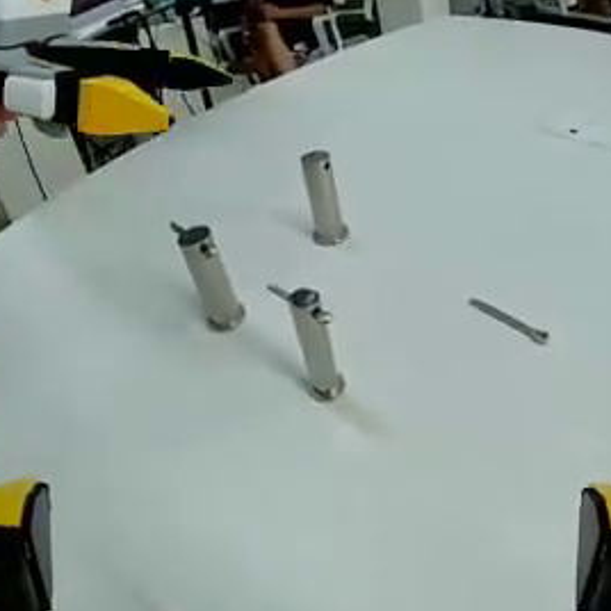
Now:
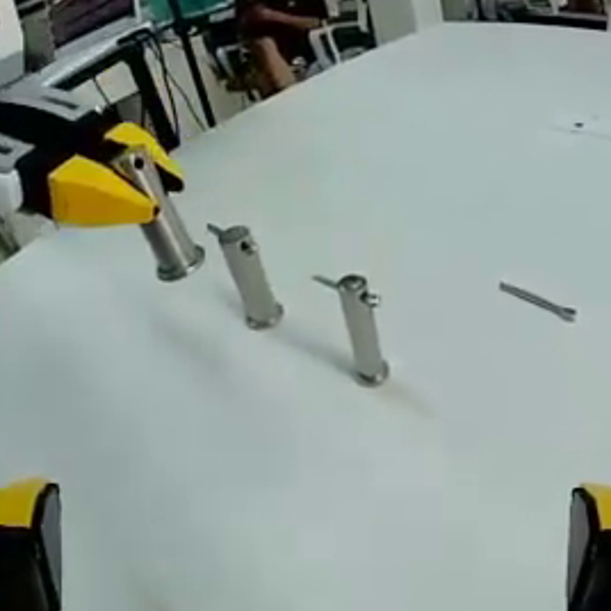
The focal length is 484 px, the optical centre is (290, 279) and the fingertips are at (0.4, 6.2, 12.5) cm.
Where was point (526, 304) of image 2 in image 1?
[496, 322]
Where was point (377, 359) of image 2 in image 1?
[332, 373]
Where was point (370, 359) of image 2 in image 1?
[325, 373]
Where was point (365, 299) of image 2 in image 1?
[317, 316]
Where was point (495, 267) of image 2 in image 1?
[467, 281]
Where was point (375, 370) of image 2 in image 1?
[329, 385]
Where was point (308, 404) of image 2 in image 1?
[265, 415]
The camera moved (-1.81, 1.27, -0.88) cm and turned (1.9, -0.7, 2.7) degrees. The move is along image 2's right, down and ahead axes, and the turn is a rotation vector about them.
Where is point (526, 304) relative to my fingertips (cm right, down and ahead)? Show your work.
Same point in image 1: (496, 322)
Lens distortion: noticeable, but triangulation still works here
With the camera's turn undone = (496, 322) rotated by (-1.9, 0.7, -2.7) degrees = (506, 329)
Shift in y = 329 − 304 = 25 px
Pixels from centre = 329 − 279 = 50 px
Depth = (focal length × move down − pixels from centre × move ahead) / shift = (484 × 1.27 − 50 × (-0.88)) / 25 = (614.68 − (-44)) / 25 = 658.68 / 25 = 26.3 cm
Right of the camera ≈ 13.9 cm
Down from the camera ≈ 1.5 cm
Offset = (right, down, depth) − fingertips = (13.9, 1.5, 26.3) − (0.4, 6.2, 12.5) = (13.5, -4.7, 13.8) cm
If I closed now, would that point be between the fingertips? no
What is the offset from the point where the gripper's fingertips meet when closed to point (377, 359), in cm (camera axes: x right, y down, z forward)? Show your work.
Same point in image 1: (332, 373)
Lens distortion: small
With the camera's turn undone = (332, 373) rotated by (-1.9, 0.7, -2.7) degrees = (343, 388)
Shift in x = 343 − 377 = -34 px
Pixels from centre = 343 − 290 = 53 px
Depth = (focal length × move right − pixels from centre × move ahead) / shift = (484 × (-1.81) − 53 × (-0.88)) / (-34) = (-876.04 − (-46.64)) / (-34) = -829.4 / (-34) = 24.4 cm
Right of the camera = (x − centre x) × depth / focal length = (377 − 290) × 24.4 / 484 = 4.4 cm
Down from the camera = (y − centre y) × depth / focal length = (359 − 279) × 24.4 / 484 = 4.0 cm
Offset = (right, down, depth) − fingertips = (4.4, 4.0, 24.4) − (0.4, 6.2, 12.5) = (4.0, -2.2, 11.9) cm
If I closed now, would that point be between the fingertips? no
